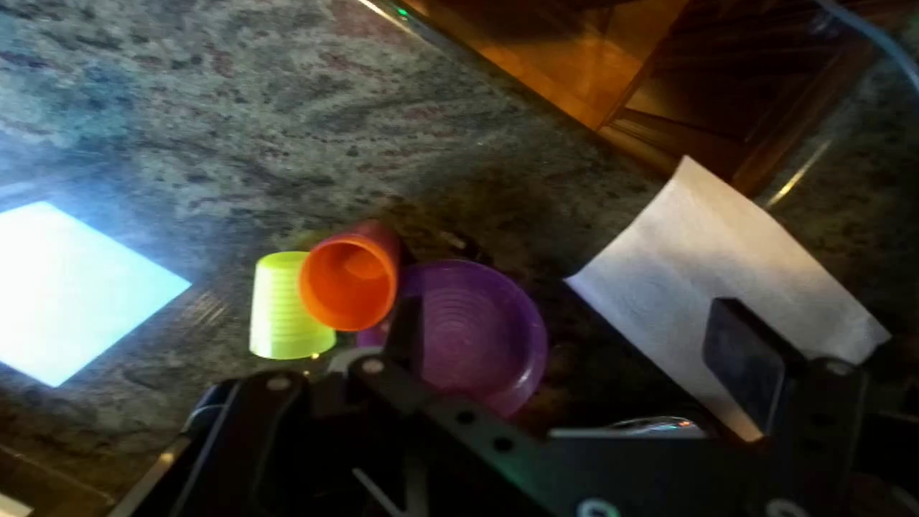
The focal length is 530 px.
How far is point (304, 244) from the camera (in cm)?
51.4
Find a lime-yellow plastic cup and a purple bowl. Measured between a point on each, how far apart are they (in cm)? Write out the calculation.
Lime-yellow plastic cup: at (288, 336), depth ~ 47.1 cm
Purple bowl: at (486, 339), depth ~ 52.9 cm
Gap across the image ~ 18.0 cm
Depth gap = 52.9 - 47.1 = 5.8 cm
Distance = sqrt(gap across the image**2 + depth gap**2) = sqrt(18.0**2 + 5.8**2) = 18.9 cm
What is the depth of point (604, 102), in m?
0.471
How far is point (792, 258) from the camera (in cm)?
49.6
